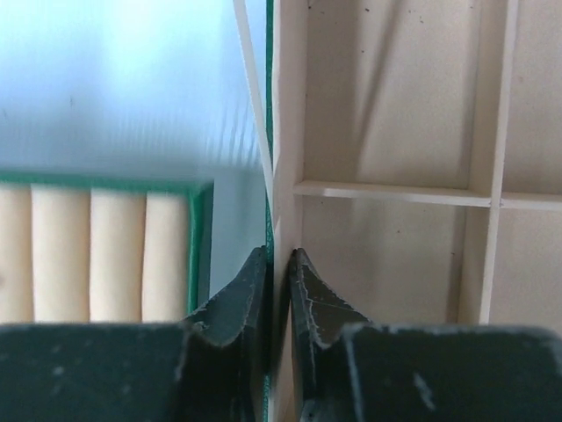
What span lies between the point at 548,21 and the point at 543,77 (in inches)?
0.83

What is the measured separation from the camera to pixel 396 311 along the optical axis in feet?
0.569

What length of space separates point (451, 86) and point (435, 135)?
2.0cm

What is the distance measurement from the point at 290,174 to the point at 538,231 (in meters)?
0.107

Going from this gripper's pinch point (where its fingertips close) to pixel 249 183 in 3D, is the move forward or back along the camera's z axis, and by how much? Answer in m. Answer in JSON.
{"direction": "forward", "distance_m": 0.032}

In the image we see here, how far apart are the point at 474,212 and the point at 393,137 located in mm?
45

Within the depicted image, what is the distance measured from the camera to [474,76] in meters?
0.151

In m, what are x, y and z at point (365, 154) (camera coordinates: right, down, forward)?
(0.037, -0.024, 0.164)

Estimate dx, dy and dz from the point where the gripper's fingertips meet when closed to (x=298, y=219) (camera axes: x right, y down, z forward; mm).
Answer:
(8, -14, 10)

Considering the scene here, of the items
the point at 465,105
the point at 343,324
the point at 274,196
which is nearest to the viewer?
the point at 343,324

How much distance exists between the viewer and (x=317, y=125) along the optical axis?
166 millimetres

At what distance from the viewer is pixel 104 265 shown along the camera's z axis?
170mm

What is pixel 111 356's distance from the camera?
0.032m

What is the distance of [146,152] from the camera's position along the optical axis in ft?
0.625

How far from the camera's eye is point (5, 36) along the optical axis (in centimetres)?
19.8

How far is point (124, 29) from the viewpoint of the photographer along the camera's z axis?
183 millimetres

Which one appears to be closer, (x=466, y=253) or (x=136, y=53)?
(x=466, y=253)

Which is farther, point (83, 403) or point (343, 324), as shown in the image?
point (343, 324)

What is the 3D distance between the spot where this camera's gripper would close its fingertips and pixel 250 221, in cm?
3.9

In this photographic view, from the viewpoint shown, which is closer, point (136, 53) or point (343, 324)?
point (343, 324)

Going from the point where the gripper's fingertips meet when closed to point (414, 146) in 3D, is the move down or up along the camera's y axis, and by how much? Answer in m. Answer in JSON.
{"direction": "up", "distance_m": 0.044}

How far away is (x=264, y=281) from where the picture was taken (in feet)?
0.364

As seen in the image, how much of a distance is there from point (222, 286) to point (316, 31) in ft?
0.415

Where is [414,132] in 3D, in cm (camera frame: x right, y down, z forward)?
(5.6, -3.3, 15.8)

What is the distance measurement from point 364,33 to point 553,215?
0.353 feet

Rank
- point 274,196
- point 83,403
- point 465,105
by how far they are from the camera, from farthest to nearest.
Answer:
1. point 465,105
2. point 274,196
3. point 83,403

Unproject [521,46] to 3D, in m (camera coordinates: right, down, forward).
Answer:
(0.094, -0.064, 0.147)
